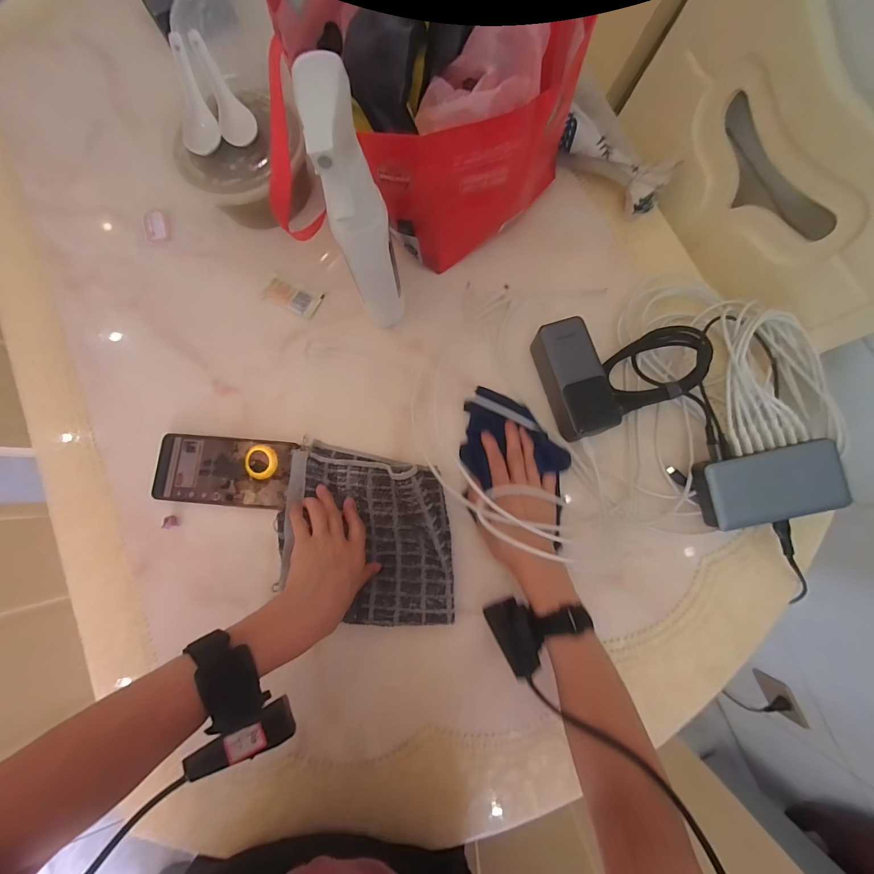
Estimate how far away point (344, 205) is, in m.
0.32
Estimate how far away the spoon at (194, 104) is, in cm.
42.1
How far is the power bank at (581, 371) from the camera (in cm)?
42.3
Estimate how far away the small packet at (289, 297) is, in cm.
48.3
